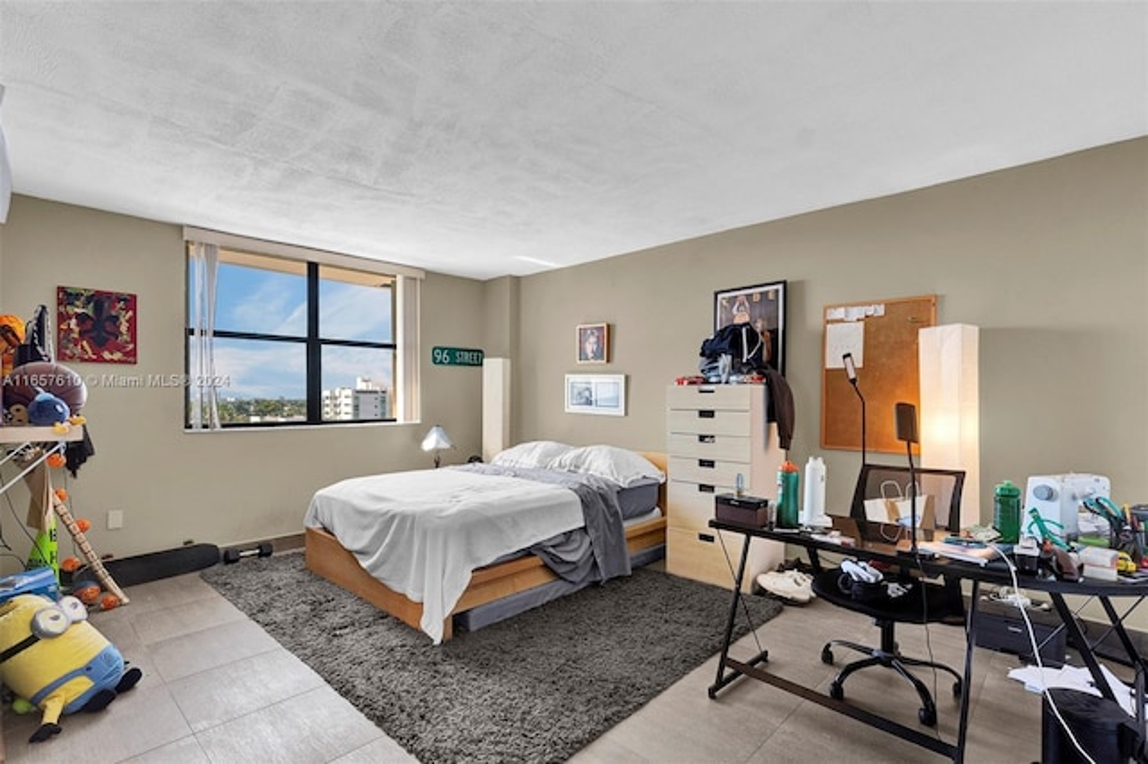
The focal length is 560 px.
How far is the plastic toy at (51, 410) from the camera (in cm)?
235.9
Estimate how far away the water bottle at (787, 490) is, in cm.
219.7
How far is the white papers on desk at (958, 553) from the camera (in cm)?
173.0
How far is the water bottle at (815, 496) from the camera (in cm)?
226.0
